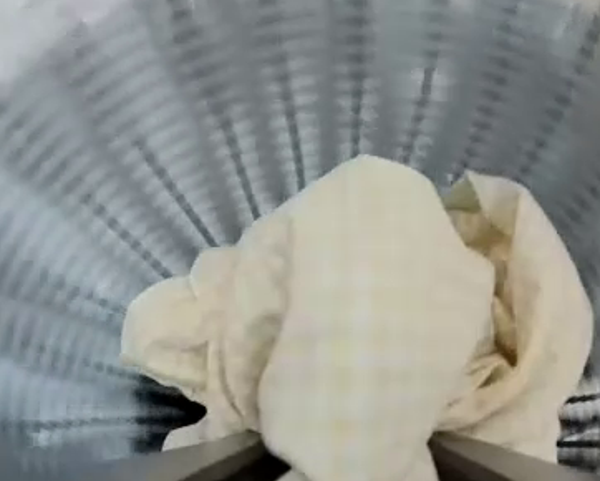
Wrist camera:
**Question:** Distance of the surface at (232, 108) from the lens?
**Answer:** Roughly 12.7 centimeters.

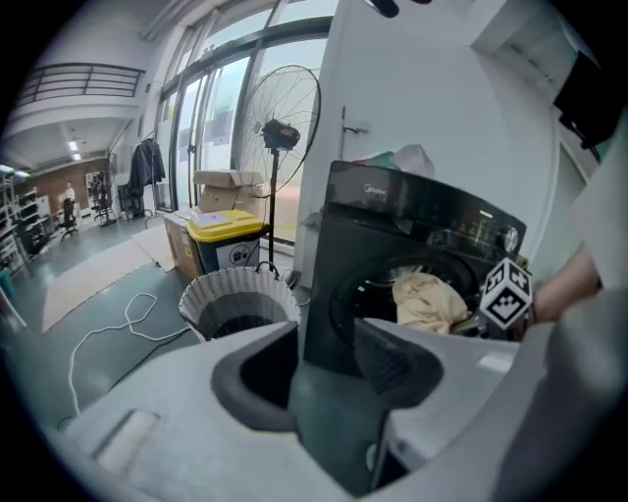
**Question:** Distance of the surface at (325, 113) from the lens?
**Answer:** Roughly 77.7 centimeters.

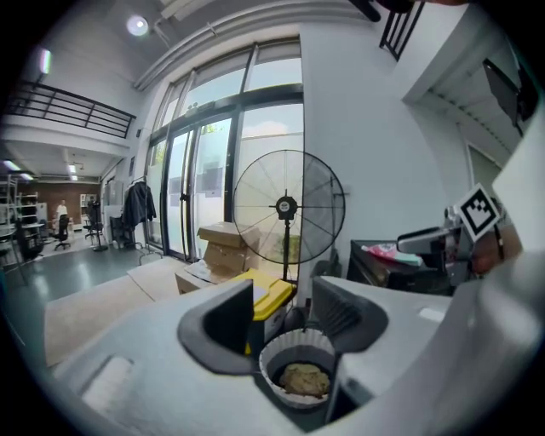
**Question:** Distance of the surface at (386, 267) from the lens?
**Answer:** Roughly 37.5 centimeters.

